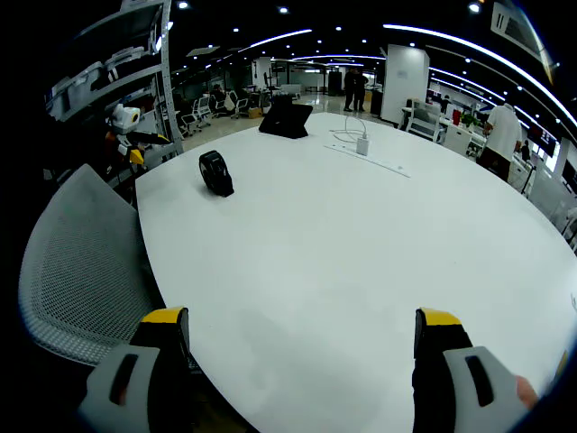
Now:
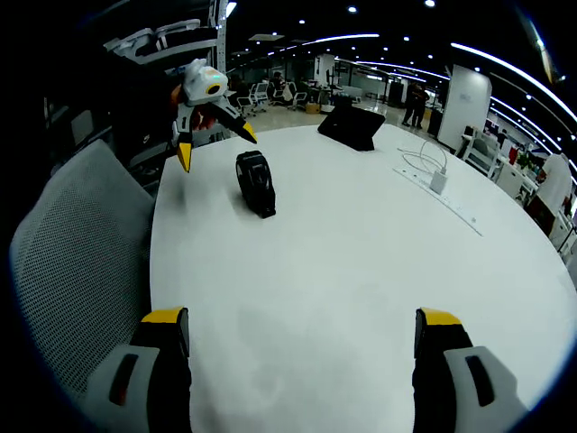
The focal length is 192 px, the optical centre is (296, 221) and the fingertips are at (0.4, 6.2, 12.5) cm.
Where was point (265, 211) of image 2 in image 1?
[226, 192]
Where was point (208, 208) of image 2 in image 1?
[183, 202]
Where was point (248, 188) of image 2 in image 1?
[211, 177]
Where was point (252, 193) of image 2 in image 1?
[215, 181]
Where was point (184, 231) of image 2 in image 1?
[167, 229]
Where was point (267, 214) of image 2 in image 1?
[228, 193]
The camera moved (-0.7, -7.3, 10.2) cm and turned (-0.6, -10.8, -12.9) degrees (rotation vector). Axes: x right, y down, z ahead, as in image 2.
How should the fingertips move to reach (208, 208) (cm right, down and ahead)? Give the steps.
Same point in image 1: (183, 202)
Lens distortion: too large to triangulate
Depth ≈ 32.0 cm
Right of the camera ≈ -15.7 cm
Down from the camera ≈ -2.3 cm
From the fingertips = (right, down, depth) − fingertips = (-15.7, -2.3, 32.0) − (0.4, 6.2, 12.5) = (-16.1, -8.5, 19.5) cm
Would closing now pinch that exact spot? no
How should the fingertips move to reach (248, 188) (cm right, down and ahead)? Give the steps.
Same point in image 1: (211, 177)
Lens distortion: too large to triangulate
Depth ≈ 28.2 cm
Right of the camera ≈ -7.2 cm
Down from the camera ≈ -5.1 cm
From the fingertips = (right, down, depth) − fingertips = (-7.2, -5.1, 28.2) − (0.4, 6.2, 12.5) = (-7.6, -11.3, 15.7) cm
Would closing now pinch that exact spot? no
